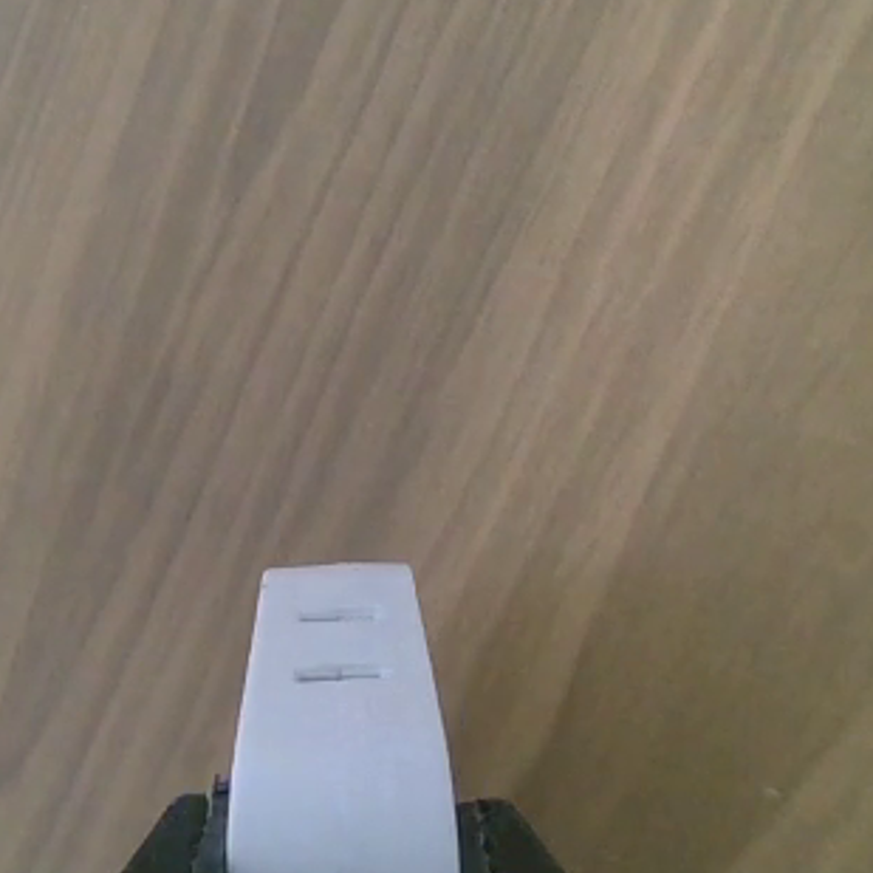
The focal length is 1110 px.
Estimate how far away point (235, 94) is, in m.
0.167
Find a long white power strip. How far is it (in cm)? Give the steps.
Location: (343, 854)
Edges: (227, 850), (456, 850)
Apparent size = 456 − 227 = 229 px
Real size ≈ 1.6 cm
Depth = focal length × real size / apparent size = 1110 × 1.6 / 229 = 7.8 cm
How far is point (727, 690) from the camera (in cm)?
12.2
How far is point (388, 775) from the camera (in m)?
0.083
